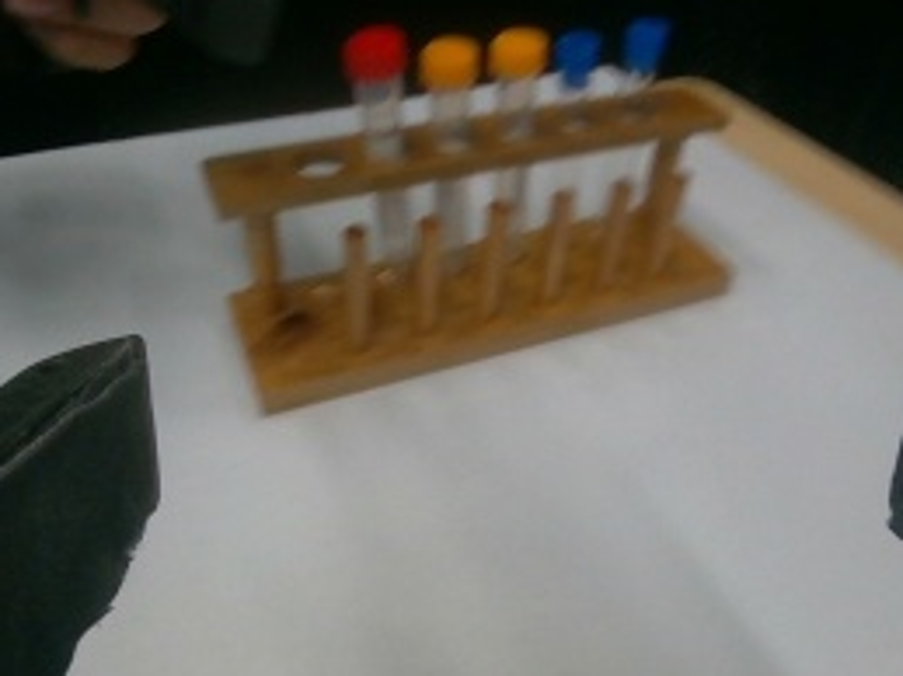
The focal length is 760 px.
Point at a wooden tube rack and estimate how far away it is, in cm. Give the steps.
Position in the image: (367, 325)
Endpoints: (251, 283), (681, 193)
Size in the image = √((681 - 251)² + (283 - 193)²) = 439 px
True size ≈ 19.5 cm
Distance = focal length · true size / size in the image = 760 · 19.5 / 439 = 33.8 cm
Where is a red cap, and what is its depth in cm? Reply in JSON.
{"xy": [378, 43], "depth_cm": 27.8}
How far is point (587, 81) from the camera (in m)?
0.324
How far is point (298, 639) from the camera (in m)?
0.240
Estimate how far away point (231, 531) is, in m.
0.270
